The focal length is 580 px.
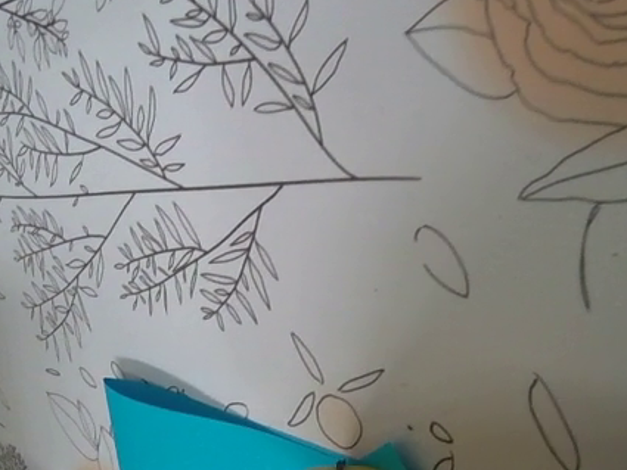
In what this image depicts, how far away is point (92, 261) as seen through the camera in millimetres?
132

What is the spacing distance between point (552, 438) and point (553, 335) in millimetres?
13

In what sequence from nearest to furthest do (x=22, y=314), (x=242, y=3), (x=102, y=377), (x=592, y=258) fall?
(x=592, y=258), (x=242, y=3), (x=102, y=377), (x=22, y=314)

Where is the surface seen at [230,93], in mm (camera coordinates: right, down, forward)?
(-13, -23, 95)

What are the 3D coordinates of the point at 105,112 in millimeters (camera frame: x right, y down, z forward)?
(-42, -24, 119)

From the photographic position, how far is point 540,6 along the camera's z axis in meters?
0.063

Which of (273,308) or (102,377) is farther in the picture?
(102,377)

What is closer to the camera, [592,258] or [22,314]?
[592,258]

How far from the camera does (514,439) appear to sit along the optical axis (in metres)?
0.072

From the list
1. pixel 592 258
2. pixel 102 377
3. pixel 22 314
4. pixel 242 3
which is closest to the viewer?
pixel 592 258

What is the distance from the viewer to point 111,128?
118 mm

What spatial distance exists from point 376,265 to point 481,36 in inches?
1.29

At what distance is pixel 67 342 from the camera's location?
0.148m

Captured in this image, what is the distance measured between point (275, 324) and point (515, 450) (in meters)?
0.043

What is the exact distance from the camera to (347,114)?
0.266 ft

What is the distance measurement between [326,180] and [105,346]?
0.079 meters

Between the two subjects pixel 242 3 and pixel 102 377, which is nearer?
pixel 242 3

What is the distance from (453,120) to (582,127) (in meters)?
0.015

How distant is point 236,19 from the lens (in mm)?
92

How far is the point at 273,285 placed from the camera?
96mm

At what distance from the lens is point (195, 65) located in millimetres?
99

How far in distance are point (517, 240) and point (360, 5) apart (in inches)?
1.45

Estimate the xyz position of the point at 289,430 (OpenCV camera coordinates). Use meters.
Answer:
(-0.004, 0.034, 0.099)
